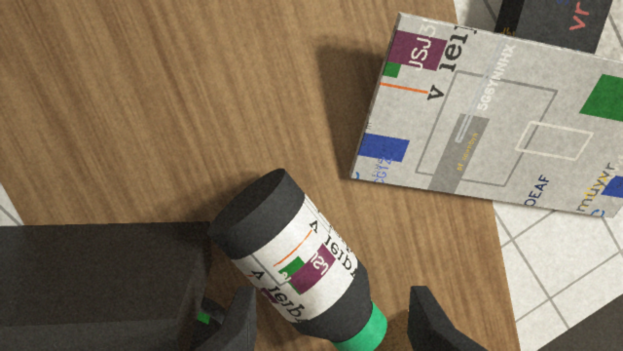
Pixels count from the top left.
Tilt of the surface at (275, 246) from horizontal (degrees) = 6 degrees
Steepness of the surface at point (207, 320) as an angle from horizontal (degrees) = 90 degrees
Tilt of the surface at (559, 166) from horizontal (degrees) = 18 degrees
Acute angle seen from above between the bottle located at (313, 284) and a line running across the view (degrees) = 53 degrees
